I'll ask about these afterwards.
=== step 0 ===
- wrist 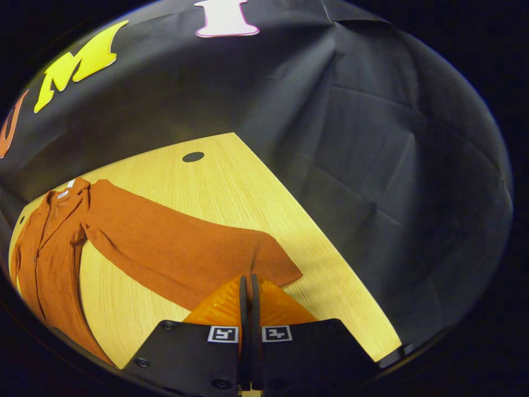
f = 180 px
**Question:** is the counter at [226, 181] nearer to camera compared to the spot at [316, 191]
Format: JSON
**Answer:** {"result": true}

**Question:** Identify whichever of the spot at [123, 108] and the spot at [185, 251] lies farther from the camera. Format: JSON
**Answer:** {"result": "spot at [123, 108]"}

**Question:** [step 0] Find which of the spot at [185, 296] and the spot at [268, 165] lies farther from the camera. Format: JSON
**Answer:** {"result": "spot at [268, 165]"}

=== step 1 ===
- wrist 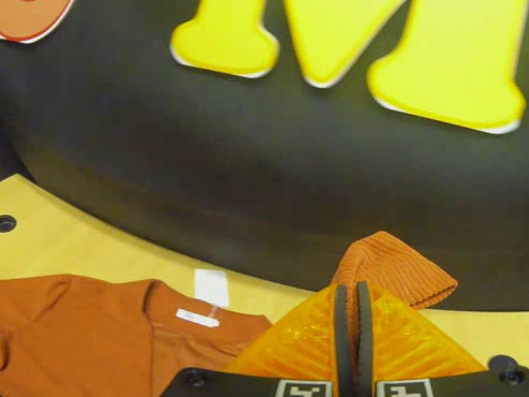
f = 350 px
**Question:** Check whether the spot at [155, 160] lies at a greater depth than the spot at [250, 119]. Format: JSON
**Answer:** {"result": true}

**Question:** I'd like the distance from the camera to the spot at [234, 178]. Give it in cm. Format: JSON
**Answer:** {"result_cm": 38.5}

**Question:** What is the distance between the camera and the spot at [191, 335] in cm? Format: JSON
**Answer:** {"result_cm": 41.6}

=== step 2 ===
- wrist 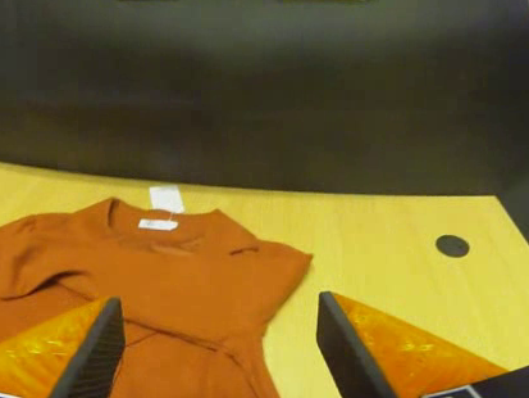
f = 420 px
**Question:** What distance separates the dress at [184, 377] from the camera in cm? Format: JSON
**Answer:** {"result_cm": 37.5}

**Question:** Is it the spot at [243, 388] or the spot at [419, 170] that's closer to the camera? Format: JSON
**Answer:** {"result": "spot at [243, 388]"}

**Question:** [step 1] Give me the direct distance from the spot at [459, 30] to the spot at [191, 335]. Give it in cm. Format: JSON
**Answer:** {"result_cm": 49.7}

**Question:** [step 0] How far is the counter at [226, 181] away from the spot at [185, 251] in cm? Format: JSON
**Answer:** {"result_cm": 16.1}

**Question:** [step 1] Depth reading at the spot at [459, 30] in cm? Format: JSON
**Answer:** {"result_cm": 23.2}

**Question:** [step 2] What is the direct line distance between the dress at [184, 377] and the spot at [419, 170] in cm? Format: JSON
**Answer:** {"result_cm": 48.5}

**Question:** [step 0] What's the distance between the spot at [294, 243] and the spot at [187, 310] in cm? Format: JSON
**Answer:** {"result_cm": 15.1}

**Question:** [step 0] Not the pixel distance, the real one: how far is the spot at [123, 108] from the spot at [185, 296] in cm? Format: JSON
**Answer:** {"result_cm": 51.8}

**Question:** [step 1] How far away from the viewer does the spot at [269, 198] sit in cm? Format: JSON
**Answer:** {"result_cm": 38.8}

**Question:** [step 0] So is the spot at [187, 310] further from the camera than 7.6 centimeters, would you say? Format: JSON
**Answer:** {"result": true}

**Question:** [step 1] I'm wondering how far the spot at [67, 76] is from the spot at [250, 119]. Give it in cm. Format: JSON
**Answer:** {"result_cm": 29.1}

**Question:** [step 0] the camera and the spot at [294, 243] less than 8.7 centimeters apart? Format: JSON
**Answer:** {"result": false}

